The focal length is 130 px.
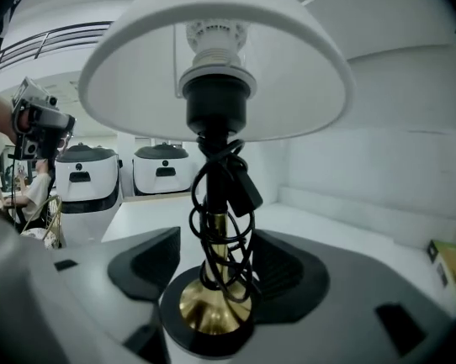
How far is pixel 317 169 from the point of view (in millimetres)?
377

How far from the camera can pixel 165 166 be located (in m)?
1.000

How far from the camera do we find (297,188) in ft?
1.461

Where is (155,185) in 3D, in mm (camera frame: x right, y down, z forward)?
(-602, 37, 967)

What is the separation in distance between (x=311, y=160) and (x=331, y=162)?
69 millimetres

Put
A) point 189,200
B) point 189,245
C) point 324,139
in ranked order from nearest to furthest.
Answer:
point 189,245
point 324,139
point 189,200

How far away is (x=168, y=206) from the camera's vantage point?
1.515ft

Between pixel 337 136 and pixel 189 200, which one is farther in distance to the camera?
pixel 189 200

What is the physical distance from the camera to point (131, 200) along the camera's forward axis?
69.8 cm

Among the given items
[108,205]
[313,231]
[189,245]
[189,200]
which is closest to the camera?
[189,245]

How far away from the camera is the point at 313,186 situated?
395mm

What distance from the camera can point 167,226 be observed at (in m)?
0.324

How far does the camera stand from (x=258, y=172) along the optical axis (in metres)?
0.420

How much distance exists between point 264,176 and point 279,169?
0.094 m

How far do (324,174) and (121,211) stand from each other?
70.8 centimetres

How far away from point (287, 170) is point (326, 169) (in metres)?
0.153

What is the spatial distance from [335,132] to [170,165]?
1.097 metres

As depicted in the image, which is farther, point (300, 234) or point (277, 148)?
point (277, 148)

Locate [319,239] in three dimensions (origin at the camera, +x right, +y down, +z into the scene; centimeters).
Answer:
(21.7, 13.9, 25.6)

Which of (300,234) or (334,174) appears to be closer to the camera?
(300,234)

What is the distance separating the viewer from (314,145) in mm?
372

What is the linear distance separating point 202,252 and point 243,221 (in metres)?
0.174

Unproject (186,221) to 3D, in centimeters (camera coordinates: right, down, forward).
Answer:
(-12.0, 11.7, 35.6)
